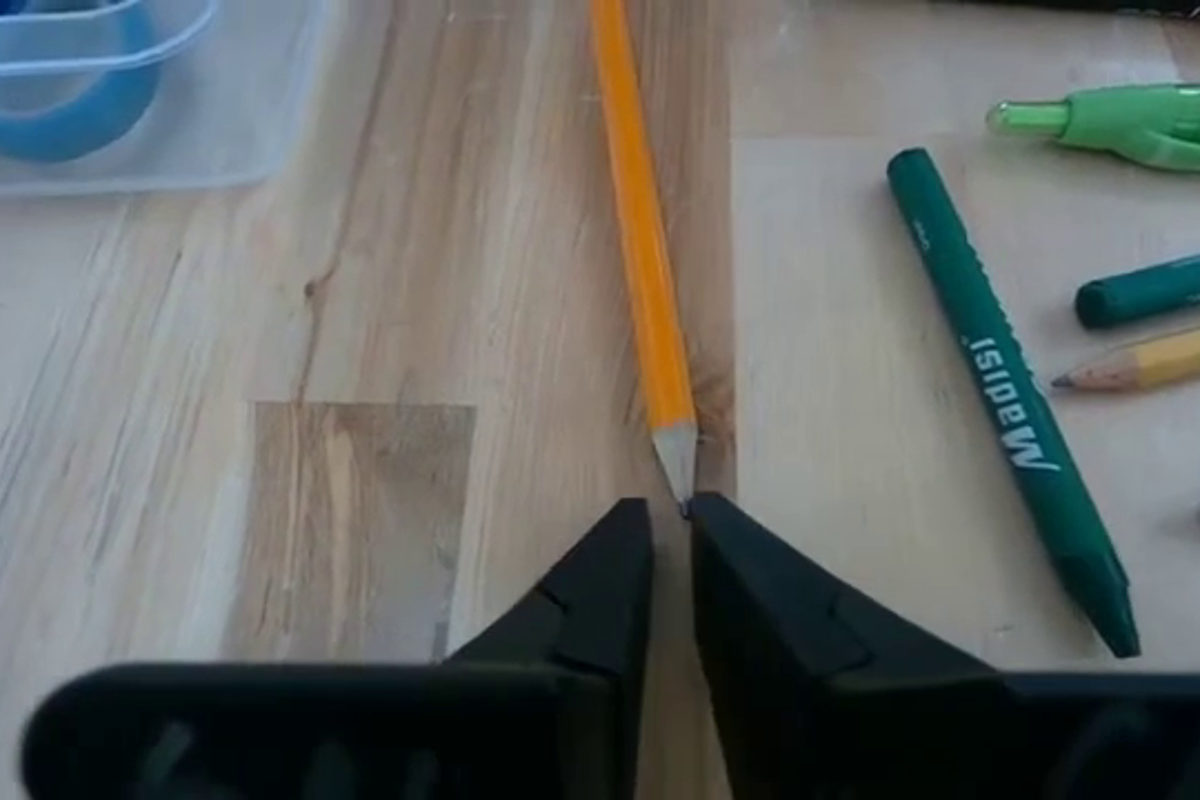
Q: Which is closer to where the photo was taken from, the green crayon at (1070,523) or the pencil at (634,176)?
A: The green crayon.
